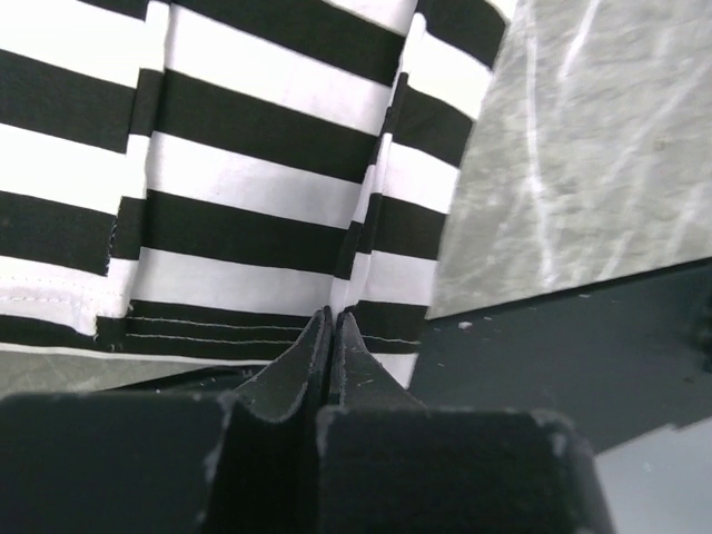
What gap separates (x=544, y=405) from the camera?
9.77 inches

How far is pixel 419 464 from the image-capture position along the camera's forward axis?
0.030m

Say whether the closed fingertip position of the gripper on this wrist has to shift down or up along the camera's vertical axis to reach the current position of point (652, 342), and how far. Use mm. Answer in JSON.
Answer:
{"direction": "down", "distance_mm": 28}

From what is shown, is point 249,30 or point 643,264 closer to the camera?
point 249,30

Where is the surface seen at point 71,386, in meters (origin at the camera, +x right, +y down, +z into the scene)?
(-0.099, 0.041, 0.152)

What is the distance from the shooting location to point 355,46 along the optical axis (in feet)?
0.512

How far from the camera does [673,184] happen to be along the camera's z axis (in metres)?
0.245

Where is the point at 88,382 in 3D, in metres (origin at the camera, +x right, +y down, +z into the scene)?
(-0.095, 0.040, 0.153)

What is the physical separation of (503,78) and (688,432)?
304mm

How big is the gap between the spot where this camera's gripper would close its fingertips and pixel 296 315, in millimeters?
32

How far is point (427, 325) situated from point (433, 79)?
0.105 m

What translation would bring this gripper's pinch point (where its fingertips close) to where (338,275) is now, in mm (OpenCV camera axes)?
(0, -15, 26)

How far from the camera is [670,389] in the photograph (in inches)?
11.60

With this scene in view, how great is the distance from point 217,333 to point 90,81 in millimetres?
93

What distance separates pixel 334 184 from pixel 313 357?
0.281ft

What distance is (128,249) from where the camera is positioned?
14.4 centimetres

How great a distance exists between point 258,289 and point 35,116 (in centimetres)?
8.8

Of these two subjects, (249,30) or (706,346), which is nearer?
(249,30)

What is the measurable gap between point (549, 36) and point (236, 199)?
0.500ft

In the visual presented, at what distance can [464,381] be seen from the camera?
220 mm

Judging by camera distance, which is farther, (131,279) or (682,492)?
(682,492)

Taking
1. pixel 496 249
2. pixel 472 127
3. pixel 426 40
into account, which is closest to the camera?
pixel 426 40

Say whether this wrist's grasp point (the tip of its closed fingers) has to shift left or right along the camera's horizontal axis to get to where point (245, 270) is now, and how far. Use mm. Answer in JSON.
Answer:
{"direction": "left", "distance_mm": 35}

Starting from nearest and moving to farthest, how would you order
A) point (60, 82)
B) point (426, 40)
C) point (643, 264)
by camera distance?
point (60, 82), point (426, 40), point (643, 264)

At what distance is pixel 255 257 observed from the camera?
16.4cm

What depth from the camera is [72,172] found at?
134 millimetres

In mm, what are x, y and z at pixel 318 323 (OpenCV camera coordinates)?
(-10, 16, 128)
